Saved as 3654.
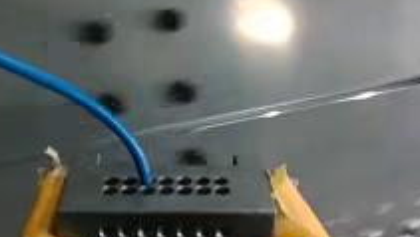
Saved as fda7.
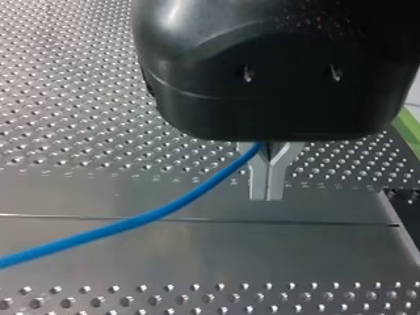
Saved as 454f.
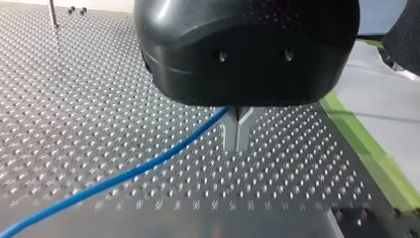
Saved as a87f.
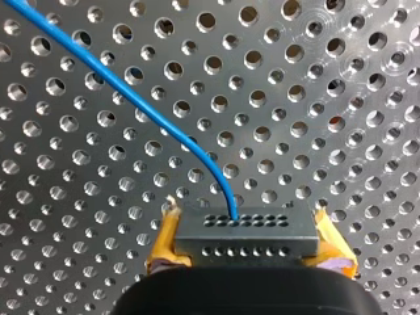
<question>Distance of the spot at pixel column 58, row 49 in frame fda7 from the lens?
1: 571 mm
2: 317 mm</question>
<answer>1</answer>
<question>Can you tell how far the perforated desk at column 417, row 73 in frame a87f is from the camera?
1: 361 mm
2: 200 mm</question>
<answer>2</answer>
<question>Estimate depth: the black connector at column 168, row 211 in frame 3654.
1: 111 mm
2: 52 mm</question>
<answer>1</answer>
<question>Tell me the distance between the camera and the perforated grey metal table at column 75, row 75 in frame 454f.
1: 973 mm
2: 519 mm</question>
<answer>2</answer>
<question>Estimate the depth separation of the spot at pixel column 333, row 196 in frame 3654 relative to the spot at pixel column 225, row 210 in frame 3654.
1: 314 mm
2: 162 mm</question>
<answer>2</answer>
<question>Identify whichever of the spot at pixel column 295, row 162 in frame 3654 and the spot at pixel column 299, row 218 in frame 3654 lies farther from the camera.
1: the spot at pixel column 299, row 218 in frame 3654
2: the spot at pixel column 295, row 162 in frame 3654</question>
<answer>2</answer>
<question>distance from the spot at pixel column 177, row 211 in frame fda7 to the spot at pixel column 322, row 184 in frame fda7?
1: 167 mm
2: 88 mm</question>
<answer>1</answer>
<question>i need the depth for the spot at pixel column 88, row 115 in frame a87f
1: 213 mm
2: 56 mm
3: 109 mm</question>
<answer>1</answer>
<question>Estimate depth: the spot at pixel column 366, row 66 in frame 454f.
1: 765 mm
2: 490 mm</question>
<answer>1</answer>
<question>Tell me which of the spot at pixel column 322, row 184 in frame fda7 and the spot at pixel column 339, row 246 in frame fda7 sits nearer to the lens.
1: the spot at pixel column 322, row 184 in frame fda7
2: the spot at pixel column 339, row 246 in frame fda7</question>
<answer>2</answer>
